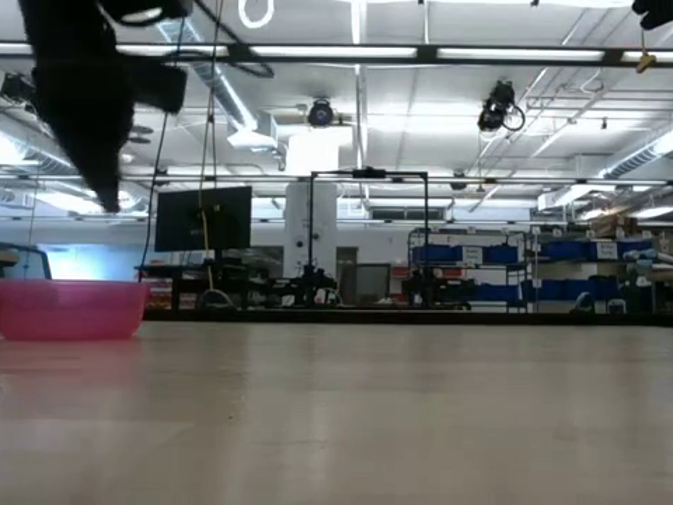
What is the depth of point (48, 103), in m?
0.314
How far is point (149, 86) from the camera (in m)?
0.393
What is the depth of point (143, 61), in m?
0.390
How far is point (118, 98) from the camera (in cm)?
36.6
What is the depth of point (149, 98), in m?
0.422
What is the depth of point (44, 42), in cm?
35.7
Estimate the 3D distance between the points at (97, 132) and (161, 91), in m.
0.063
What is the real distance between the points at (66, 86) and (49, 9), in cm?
10.2
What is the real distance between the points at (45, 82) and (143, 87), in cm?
9.8
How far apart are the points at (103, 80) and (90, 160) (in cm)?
8.5
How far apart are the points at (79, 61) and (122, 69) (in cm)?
2.6
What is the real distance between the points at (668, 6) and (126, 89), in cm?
45.3
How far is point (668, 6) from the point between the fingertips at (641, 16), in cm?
2.5
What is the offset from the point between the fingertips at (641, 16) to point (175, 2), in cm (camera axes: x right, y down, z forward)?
-40.0, 0.1, -2.4
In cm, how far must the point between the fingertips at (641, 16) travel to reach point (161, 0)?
41.0
